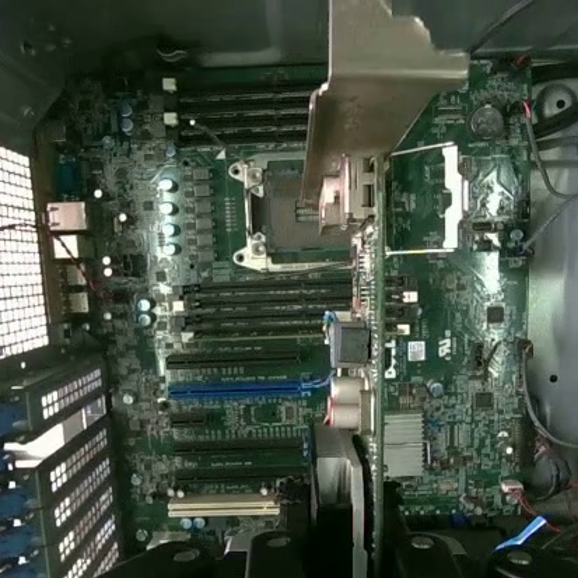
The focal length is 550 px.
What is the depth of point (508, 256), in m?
0.360
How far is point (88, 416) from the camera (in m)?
0.343
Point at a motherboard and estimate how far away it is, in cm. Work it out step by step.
Position in the image: (226, 287)
Opposite edges: (73, 316), (524, 286)
Size in the image = √((524 - 73)² + (316 - 286)²) = 452 px
Physical size ≈ 29.8 cm
Depth = focal length × physical size / size in the image = 550 × 29.8 / 452 = 36.3 cm
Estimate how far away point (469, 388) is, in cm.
37.4
